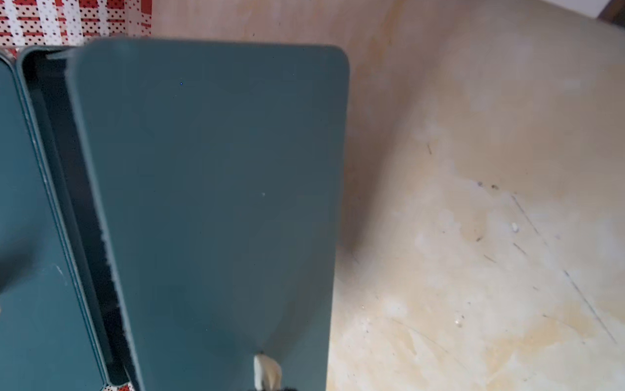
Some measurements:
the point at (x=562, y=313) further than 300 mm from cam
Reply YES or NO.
NO
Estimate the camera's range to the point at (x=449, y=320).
175 mm
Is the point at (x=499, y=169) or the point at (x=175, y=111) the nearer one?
the point at (x=175, y=111)
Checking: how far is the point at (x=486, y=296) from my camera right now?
159 mm
